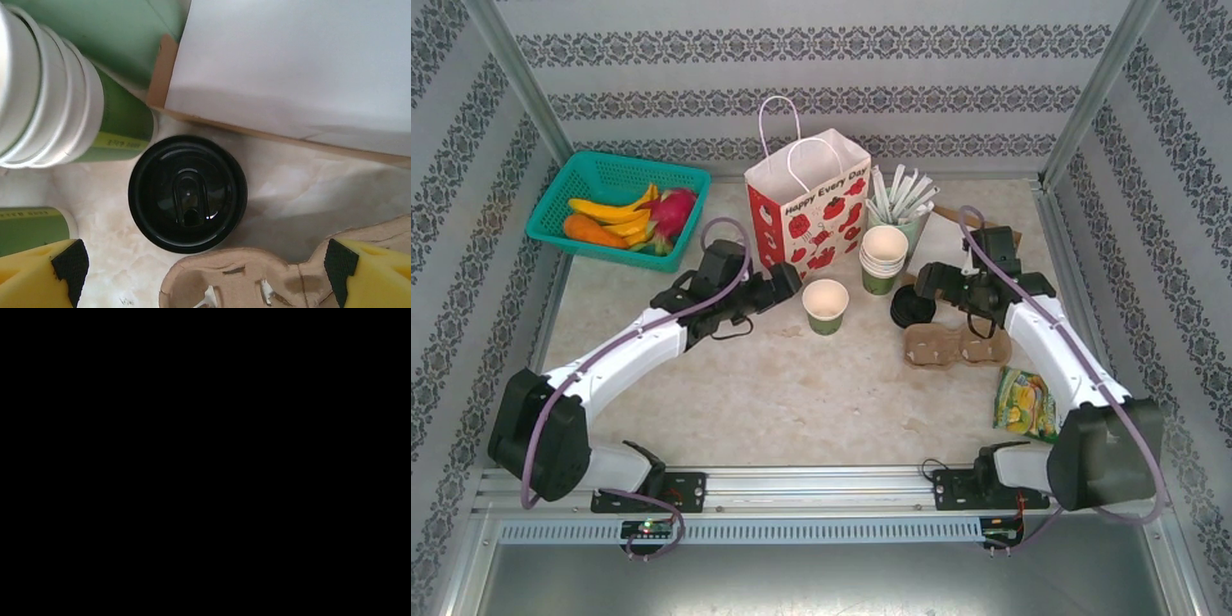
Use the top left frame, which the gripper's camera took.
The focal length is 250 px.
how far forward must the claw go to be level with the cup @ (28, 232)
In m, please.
around 0.102 meters

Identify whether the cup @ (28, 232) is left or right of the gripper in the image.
left

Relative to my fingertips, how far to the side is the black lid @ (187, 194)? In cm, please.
left: 1.5 centimeters

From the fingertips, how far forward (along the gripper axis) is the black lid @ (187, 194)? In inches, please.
around 4.1 inches

